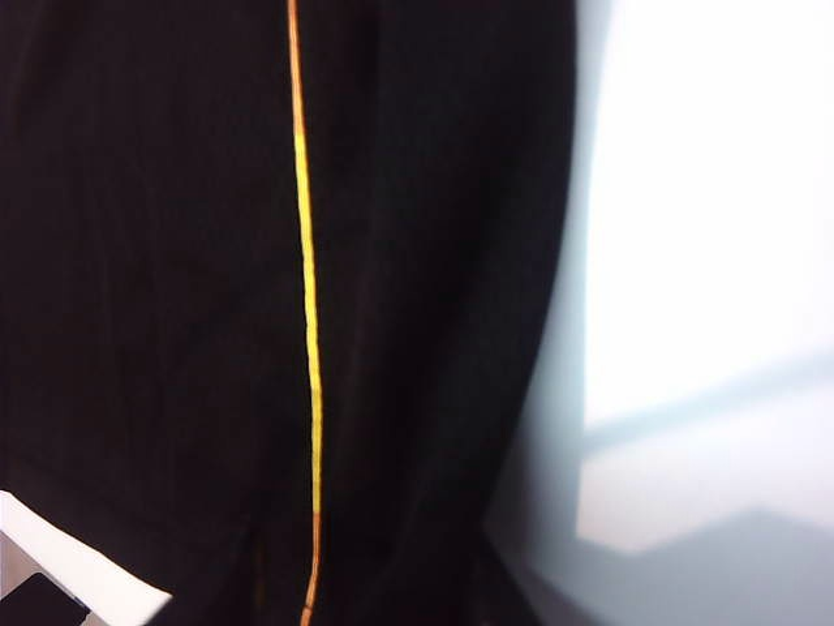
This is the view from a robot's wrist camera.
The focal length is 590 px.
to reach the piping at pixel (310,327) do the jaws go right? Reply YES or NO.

NO

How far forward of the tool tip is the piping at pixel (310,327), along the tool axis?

around 49 millimeters

